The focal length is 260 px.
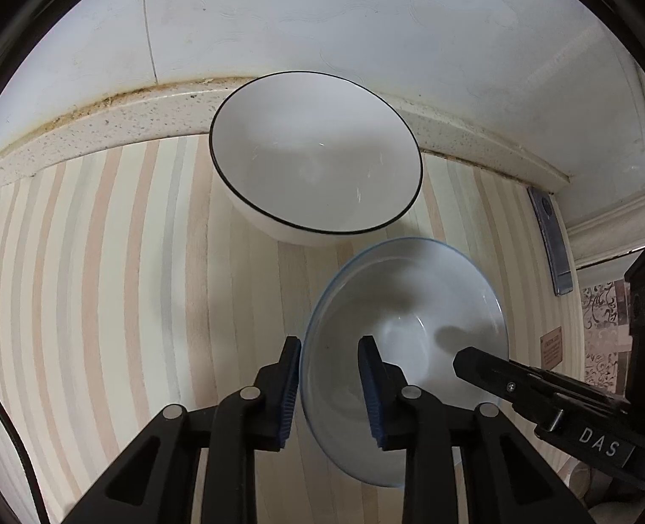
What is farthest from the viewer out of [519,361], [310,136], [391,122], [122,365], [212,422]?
[519,361]

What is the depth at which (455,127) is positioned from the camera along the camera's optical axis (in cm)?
19.7

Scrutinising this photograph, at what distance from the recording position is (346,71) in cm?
14.6

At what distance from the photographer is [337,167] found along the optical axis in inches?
7.13

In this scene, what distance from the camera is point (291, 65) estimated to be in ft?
0.445

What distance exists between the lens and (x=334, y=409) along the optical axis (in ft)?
0.416

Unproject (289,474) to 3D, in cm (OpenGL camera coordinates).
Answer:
(-2.3, -13.8, -12.6)

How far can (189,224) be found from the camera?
0.501 feet

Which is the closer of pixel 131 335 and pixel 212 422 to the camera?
pixel 212 422

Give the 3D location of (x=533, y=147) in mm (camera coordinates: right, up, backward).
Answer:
(265, 150, -223)

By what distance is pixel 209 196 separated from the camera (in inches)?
6.32

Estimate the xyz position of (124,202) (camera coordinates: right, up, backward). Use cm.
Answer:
(-14.1, 4.4, -14.3)

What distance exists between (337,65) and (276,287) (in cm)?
15.6

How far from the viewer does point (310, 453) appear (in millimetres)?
134

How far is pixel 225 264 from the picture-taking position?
15.3 cm

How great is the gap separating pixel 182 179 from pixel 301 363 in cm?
14.8

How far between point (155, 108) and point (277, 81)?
8.8 cm

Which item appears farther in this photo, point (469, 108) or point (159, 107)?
point (469, 108)

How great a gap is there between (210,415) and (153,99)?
189 millimetres

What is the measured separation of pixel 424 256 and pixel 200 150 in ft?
0.558

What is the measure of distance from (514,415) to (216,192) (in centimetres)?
34.3

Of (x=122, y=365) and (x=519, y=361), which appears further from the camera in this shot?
(x=519, y=361)

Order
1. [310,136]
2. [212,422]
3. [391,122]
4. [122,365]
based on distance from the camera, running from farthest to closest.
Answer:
[310,136] > [391,122] > [122,365] > [212,422]
